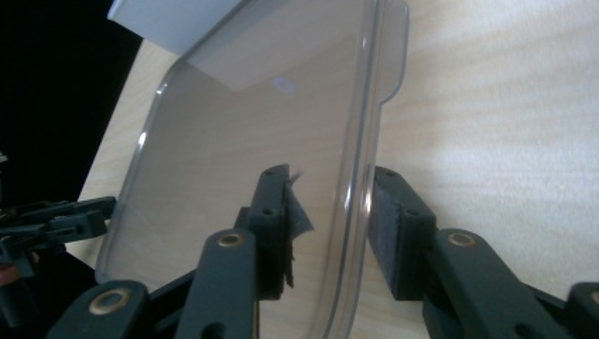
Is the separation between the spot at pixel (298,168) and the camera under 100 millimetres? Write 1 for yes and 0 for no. 0
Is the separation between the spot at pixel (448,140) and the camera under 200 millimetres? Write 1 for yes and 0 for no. 1
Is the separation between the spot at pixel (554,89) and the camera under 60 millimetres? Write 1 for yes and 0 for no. 0
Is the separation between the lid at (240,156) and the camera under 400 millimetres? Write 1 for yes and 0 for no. 1
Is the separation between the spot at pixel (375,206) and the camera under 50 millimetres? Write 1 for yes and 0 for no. 0
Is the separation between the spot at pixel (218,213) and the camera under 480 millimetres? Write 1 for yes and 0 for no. 1
